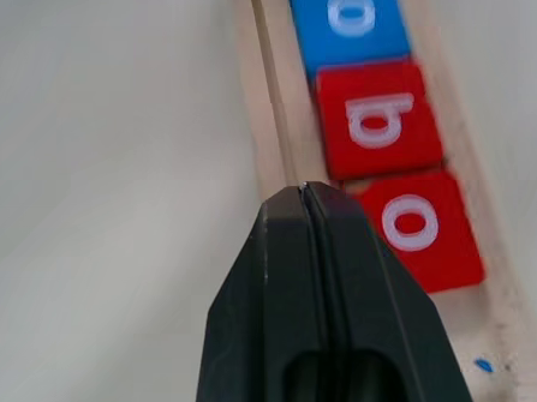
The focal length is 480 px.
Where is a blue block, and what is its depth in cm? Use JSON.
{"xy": [347, 16], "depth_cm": 12.6}
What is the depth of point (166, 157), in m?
0.131
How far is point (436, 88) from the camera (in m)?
0.133
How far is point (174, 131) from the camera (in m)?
0.133
